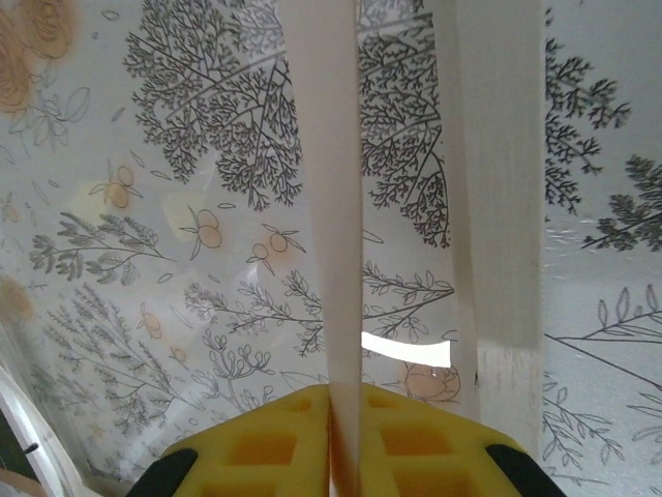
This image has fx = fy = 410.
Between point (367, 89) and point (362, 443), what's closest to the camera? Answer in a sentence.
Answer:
Between point (367, 89) and point (362, 443), the one that comes first in depth is point (362, 443).
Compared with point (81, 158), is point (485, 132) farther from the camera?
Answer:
No.
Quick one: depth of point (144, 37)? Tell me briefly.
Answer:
In camera coordinates, point (144, 37) has a depth of 13.0 cm.
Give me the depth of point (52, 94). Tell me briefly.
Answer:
By my estimate, point (52, 94) is 15.9 cm from the camera.
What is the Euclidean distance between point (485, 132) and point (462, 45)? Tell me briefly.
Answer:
Point (485, 132) and point (462, 45) sit about 2.0 cm from each other.
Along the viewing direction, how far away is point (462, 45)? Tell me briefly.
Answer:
The range from the camera to point (462, 45) is 9.1 cm.
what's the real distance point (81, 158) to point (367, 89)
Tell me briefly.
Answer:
The Euclidean distance from point (81, 158) to point (367, 89) measures 12.9 cm.
